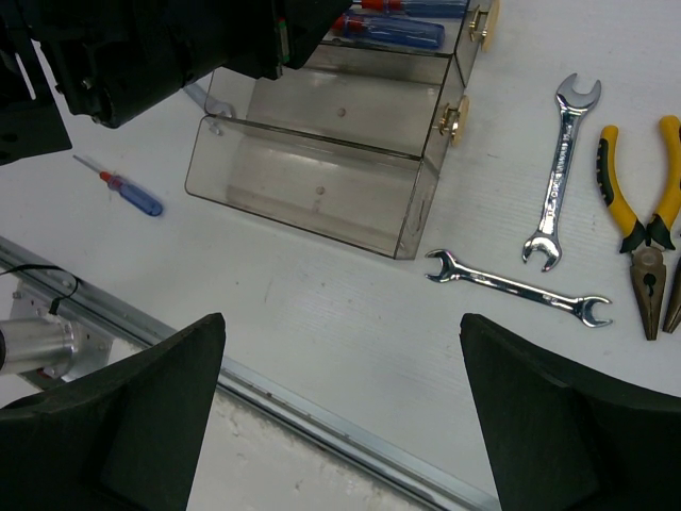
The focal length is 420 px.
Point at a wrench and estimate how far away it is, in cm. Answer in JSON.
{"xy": [576, 105], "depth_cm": 32.7}
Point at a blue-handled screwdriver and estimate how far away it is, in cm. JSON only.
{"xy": [133, 194], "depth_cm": 49.3}
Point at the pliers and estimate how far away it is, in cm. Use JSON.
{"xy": [649, 270], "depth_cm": 29.8}
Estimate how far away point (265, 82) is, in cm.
44.0
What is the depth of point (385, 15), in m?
0.381
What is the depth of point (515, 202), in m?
0.343
